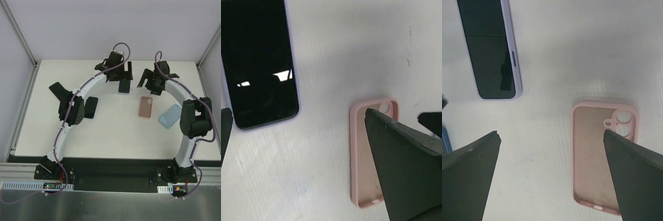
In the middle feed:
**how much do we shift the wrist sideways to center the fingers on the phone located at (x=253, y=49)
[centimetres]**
Left by 4.5 cm.

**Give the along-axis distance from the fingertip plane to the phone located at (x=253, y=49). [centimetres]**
Roughly 8.7 cm.

